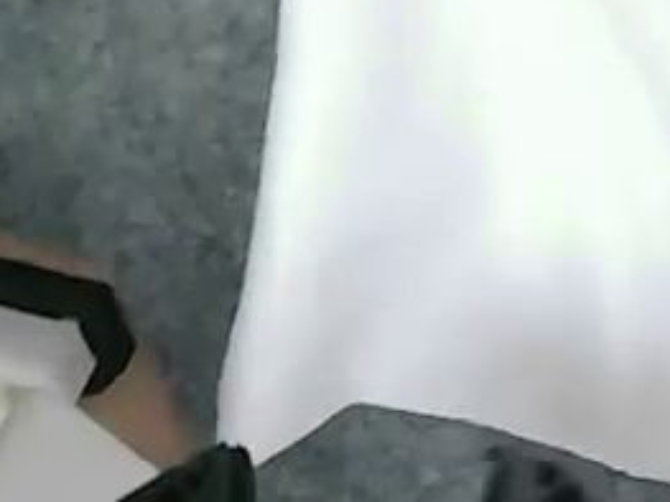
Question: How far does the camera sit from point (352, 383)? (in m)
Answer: About 0.193 metres

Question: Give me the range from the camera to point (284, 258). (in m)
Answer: About 0.182 metres

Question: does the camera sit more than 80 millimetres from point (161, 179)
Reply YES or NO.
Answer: YES

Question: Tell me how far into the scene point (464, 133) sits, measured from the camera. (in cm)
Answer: About 16.9 centimetres

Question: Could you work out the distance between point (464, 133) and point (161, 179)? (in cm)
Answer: About 4.7 centimetres

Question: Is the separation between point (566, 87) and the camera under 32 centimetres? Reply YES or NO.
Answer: YES

